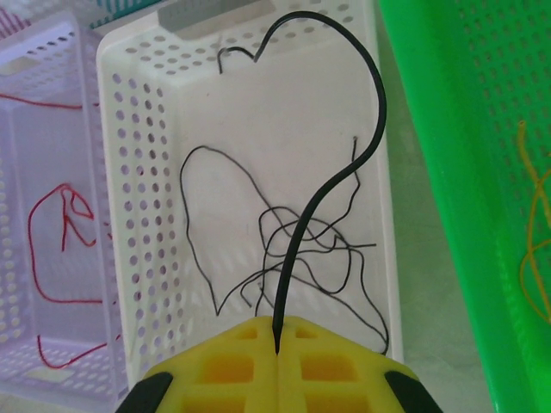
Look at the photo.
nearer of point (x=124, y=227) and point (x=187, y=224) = point (x=124, y=227)
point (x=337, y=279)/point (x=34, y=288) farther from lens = point (x=34, y=288)
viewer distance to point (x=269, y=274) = 30 centimetres
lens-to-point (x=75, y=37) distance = 27 centimetres
